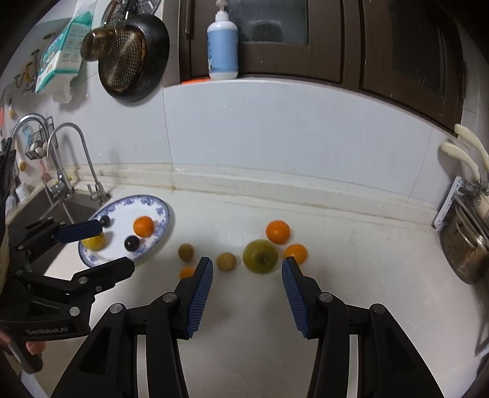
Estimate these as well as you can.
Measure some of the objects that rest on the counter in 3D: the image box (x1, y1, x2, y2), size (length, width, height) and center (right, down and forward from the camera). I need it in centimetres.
- green round fruit: [242, 239, 278, 273]; [4.7, 3.3, 4.6]; [2.2, 8.5, 25.0] cm

